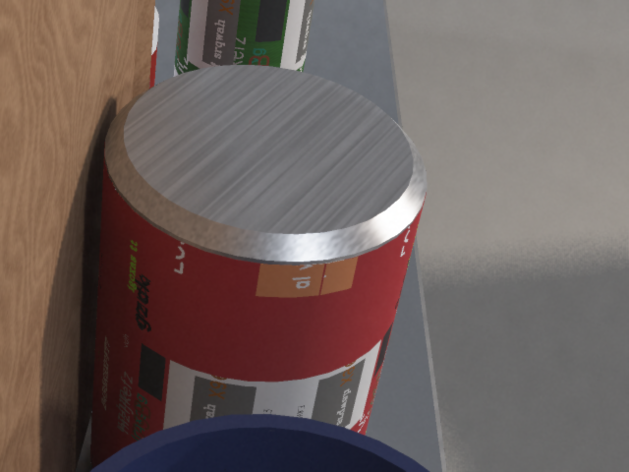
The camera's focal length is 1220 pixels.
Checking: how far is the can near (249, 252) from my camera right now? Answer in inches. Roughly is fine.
10

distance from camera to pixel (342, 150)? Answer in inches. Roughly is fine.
11

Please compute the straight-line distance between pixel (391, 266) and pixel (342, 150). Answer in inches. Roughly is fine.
1

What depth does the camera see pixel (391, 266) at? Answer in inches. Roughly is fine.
11

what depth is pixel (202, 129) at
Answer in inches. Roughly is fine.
11

